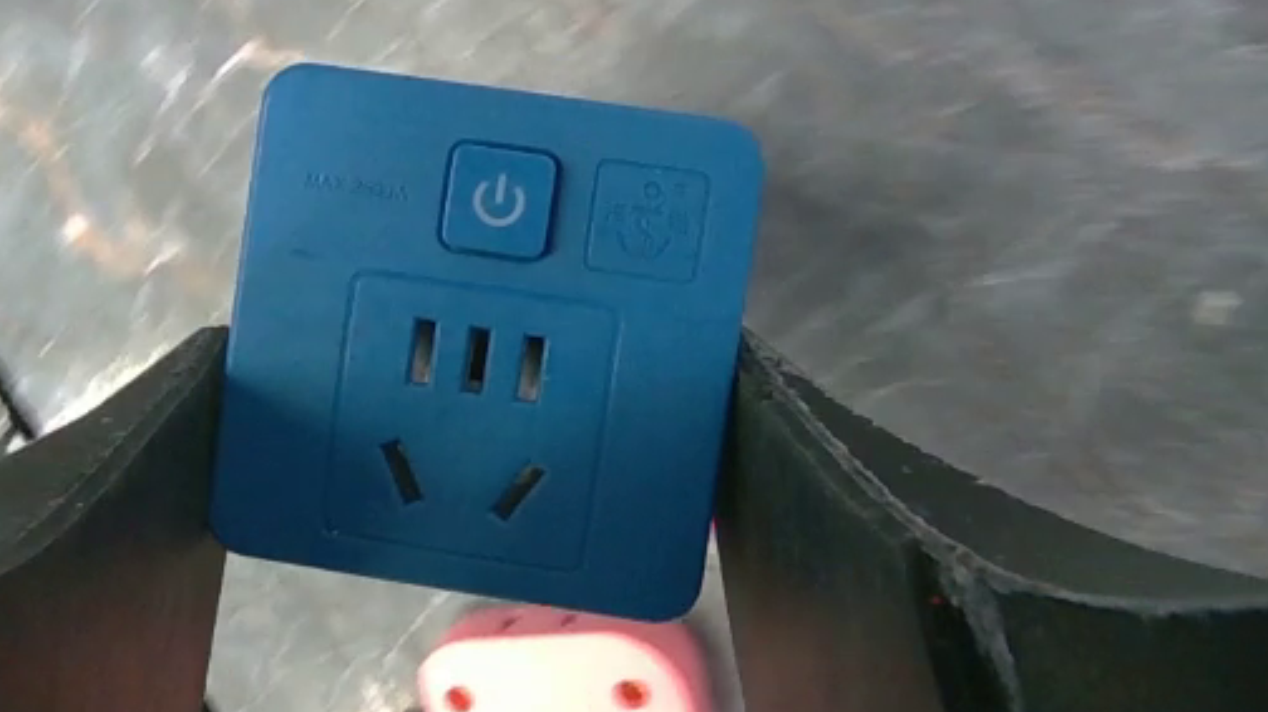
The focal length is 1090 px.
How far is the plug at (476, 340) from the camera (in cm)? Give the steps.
Actual span ≈ 5.7 cm
Endpoints: (236, 306), (731, 376)
Apparent span = √((731 - 236)² + (376 - 306)²) = 500 px
Distance from the camera = focal length × actual span / apparent span = 1090 × 5.7 / 500 = 12.4 cm
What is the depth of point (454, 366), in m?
0.123
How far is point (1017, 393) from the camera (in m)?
0.188
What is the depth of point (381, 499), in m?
0.124
